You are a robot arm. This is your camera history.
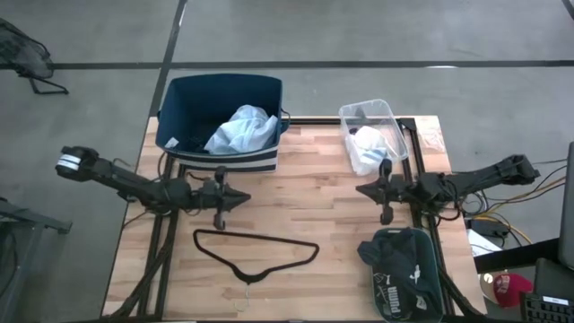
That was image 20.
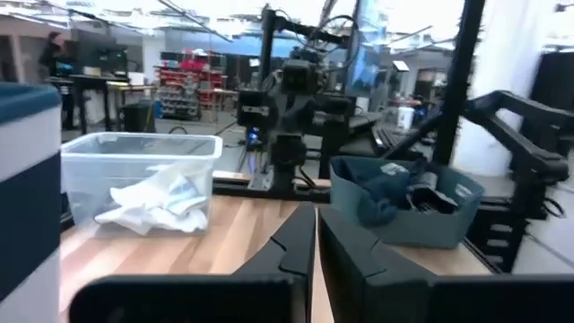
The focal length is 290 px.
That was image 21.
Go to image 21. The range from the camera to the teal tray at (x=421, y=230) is 51 cm.
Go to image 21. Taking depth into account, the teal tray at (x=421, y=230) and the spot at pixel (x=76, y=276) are 54 cm apart.
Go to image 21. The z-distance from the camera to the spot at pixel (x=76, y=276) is 39 cm.
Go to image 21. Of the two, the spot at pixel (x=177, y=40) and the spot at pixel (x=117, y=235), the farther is the spot at pixel (x=177, y=40).
